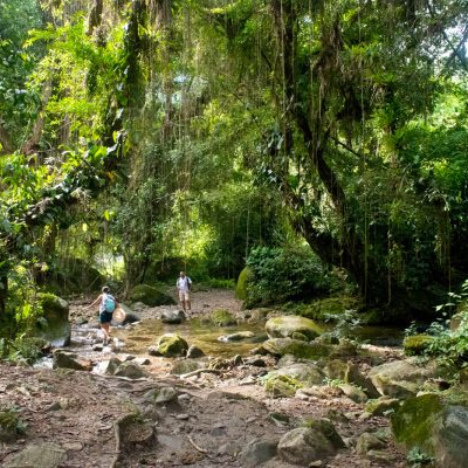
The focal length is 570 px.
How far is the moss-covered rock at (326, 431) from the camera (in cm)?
436.7
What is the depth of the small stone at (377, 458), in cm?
420.3
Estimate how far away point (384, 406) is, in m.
5.754
